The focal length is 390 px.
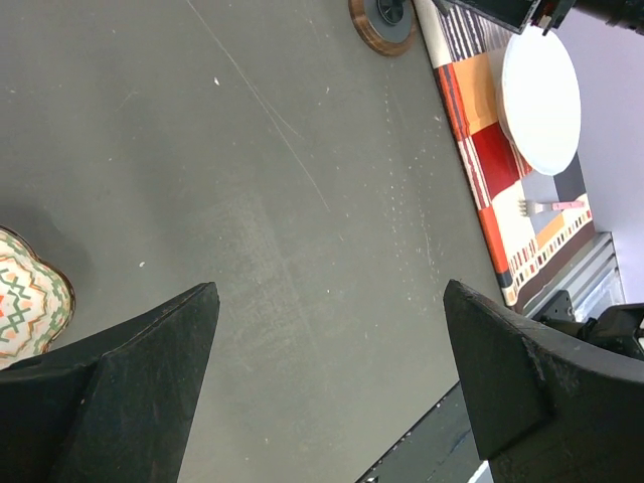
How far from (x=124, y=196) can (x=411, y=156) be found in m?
0.302

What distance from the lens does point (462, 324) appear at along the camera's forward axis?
129 millimetres

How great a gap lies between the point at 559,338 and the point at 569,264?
66.0 centimetres

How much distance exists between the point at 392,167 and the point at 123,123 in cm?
26.6

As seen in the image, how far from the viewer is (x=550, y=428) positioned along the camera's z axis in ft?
0.252

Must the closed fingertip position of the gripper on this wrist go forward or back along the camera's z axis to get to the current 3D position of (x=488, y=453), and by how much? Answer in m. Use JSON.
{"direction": "back", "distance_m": 0.042}

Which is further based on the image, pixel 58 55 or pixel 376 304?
pixel 376 304

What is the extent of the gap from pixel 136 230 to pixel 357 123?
0.782ft

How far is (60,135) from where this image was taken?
0.262 m

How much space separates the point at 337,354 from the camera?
0.385m

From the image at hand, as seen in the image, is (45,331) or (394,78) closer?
(45,331)

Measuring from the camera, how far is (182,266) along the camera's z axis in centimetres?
30.5

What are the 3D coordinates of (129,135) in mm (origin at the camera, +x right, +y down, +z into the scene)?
(-145, -78, 286)

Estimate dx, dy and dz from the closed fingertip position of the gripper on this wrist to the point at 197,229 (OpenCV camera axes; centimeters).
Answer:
(-10.4, -2.9, 16.3)

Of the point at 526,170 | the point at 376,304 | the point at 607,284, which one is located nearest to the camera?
the point at 376,304

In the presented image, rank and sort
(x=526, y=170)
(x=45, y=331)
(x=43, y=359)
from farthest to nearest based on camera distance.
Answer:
(x=526, y=170) > (x=45, y=331) > (x=43, y=359)

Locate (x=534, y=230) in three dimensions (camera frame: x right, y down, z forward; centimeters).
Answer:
(31.4, -1.7, 59.1)

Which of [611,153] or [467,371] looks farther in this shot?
[611,153]

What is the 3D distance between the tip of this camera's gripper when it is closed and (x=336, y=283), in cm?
23.8

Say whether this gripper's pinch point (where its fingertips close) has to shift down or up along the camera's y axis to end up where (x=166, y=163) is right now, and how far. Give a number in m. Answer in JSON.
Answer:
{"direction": "up", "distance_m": 0.079}

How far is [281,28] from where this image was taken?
35.9 centimetres

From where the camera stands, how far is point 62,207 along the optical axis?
26.2 cm

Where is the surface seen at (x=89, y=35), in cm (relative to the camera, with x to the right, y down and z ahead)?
(-16.7, -14.5, 27.3)

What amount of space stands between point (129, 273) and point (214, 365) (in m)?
0.099

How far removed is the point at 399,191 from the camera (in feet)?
1.436

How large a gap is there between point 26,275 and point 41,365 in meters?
0.203

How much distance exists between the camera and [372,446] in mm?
407
